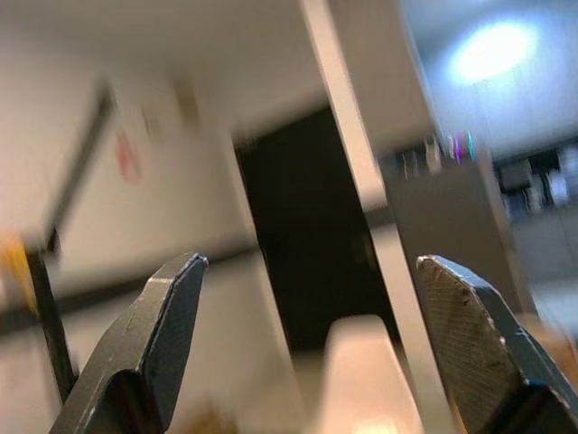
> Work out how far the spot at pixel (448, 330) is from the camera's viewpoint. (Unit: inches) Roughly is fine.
4 in
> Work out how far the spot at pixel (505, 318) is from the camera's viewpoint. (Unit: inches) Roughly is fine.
3 in
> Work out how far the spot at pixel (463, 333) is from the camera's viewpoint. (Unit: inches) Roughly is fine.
3 in
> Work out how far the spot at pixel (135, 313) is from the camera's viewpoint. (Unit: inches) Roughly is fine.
3 in
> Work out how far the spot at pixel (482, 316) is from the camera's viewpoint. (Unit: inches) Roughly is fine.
3 in
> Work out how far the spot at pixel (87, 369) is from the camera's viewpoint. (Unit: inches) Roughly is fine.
3 in
